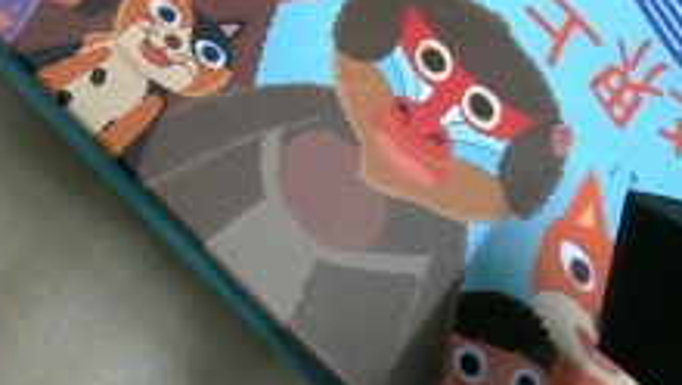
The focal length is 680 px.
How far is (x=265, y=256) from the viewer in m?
0.087

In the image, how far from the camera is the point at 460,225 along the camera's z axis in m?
0.103

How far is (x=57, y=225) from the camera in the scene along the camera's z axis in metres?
0.108

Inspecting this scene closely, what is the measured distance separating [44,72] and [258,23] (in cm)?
3.1

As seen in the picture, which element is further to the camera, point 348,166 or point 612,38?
point 612,38

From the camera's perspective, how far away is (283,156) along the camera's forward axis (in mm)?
92

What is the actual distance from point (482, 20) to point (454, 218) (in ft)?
0.118

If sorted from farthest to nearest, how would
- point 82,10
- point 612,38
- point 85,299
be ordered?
point 612,38
point 85,299
point 82,10

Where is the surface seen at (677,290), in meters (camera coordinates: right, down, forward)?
(0.040, 0.012, 0.090)

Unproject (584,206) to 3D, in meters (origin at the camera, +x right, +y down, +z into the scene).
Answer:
(0.039, 0.002, 0.117)

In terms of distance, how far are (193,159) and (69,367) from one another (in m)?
0.045

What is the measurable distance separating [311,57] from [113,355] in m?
0.058

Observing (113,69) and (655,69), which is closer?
(113,69)

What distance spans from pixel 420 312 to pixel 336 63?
37mm

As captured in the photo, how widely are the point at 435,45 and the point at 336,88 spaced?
0.020m

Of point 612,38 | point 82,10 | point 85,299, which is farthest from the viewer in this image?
point 612,38

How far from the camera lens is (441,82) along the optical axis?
0.107 meters

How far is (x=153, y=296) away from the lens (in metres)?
0.114

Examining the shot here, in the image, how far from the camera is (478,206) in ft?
0.346

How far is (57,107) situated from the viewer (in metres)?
0.079

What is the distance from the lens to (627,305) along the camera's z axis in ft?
0.320

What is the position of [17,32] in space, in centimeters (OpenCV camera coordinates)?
(-4.0, -2.0, 7.7)

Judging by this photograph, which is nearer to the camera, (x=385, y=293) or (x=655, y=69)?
(x=385, y=293)
